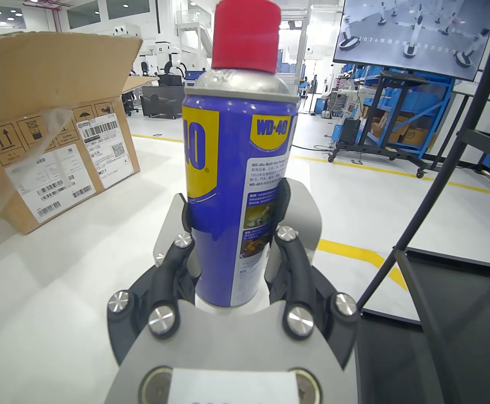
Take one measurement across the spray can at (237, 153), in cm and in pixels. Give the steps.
True span ≈ 5.5 cm
Endpoints: (184, 153), (289, 153)
Span in the image = 289 - 184 = 105 px
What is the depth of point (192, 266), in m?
0.091
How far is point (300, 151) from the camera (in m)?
2.546
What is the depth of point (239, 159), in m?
0.086
